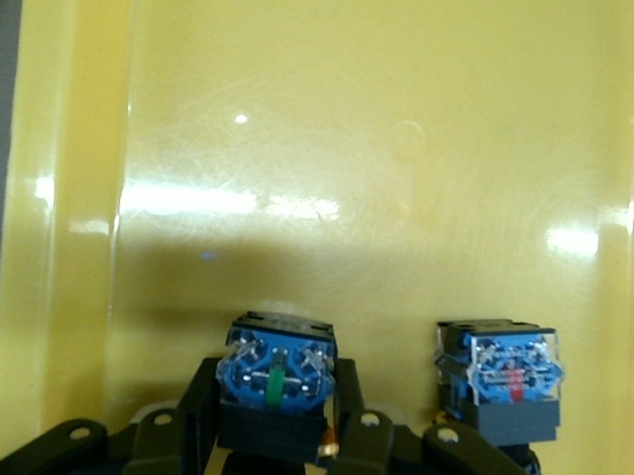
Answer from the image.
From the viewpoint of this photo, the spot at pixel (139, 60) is 6.1in away.
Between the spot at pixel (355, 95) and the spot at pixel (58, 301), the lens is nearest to the spot at pixel (58, 301).
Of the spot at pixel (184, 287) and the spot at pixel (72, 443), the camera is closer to the spot at pixel (72, 443).
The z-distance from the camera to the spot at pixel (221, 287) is 6.4in.
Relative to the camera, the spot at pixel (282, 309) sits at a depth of 6.6in.
